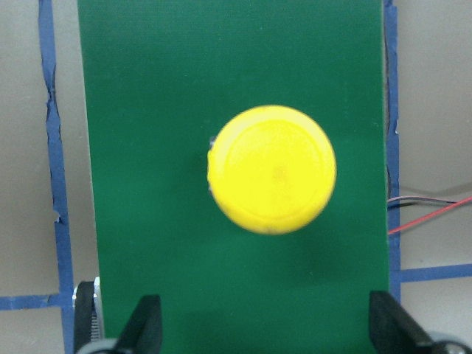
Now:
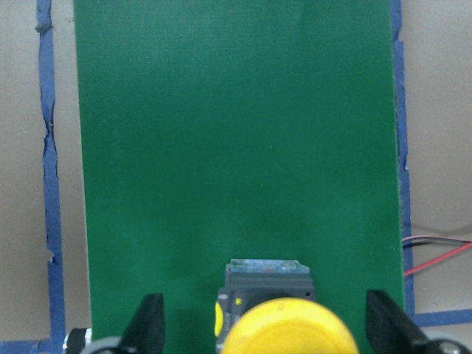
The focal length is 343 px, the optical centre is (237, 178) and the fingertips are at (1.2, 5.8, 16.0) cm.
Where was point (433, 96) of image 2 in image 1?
[425, 62]
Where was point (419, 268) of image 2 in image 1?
[406, 226]
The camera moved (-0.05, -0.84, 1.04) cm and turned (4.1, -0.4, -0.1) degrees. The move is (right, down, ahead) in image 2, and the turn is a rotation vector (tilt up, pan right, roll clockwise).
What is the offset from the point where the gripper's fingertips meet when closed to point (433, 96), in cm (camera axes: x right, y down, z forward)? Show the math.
Match in image 1: (425, 62)
Lens distortion: small
With the camera's turn undone = (425, 62) rotated by (-4.1, 0.4, 0.1) degrees = (424, 89)
Parallax in x = 424 − 433 = -9 px, too small to triangulate
Estimated depth ≈ 23.6 cm
Right of the camera = (x − centre x) × depth ÷ focal length = (433 − 237) × 23.6 ÷ 343 = 13.5 cm
Down from the camera = (y − centre y) × depth ÷ focal length = (96 − 178) × 23.6 ÷ 343 = -5.6 cm
Offset = (right, down, depth) − fingertips = (13.5, -5.6, 23.6) − (1.2, 5.8, 16.0) = (12.3, -11.4, 7.6) cm
Between the fingers? no
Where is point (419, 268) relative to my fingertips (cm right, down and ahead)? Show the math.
Match in image 1: (406, 226)
Lens distortion: small
With the camera's turn undone = (406, 226) rotated by (-4.1, 0.4, 0.1) degrees = (411, 252)
Parallax in y = 252 − 268 = -16 px
Pixels from centre = 252 − 178 = 74 px
Depth = (focal length × move down − pixels from centre × move ahead) ÷ parallax = (343 × (-0.84) − 74 × 1.04) ÷ (-16) = (-288.12 − 76.96) ÷ (-16) = -365.08 ÷ (-16) = 22.8 cm
Right of the camera = (x − centre x) × depth ÷ focal length = (419 − 237) × 22.8 ÷ 343 = 12.1 cm
Down from the camera = (y − centre y) × depth ÷ focal length = (268 − 178) × 22.8 ÷ 343 = 6.0 cm
Offset = (right, down, depth) − fingertips = (12.1, 6.0, 22.8) − (1.2, 5.8, 16.0) = (10.9, 0.2, 6.8) cm
Between the fingers? no
